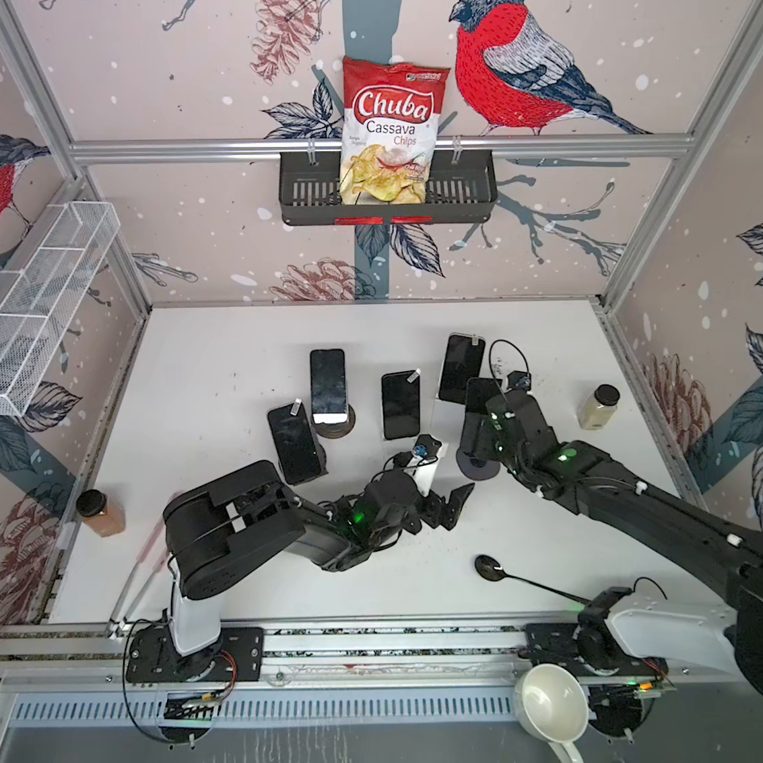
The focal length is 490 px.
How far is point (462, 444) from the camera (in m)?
0.806
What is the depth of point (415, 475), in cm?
75.5
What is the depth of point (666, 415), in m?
1.064
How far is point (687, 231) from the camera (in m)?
0.989
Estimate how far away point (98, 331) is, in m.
1.090
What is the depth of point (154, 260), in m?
1.182
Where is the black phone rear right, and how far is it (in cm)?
(457, 374), 97.6 cm
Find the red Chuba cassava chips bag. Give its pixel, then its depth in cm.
(390, 111), 84.4 cm
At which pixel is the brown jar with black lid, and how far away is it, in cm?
(91, 504), 80.3 cm
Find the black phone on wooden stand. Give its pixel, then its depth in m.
(328, 367), 0.961 m
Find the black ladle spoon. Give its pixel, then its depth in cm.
(488, 568), 81.0 cm
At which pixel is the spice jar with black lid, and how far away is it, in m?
(599, 407), 0.937 m
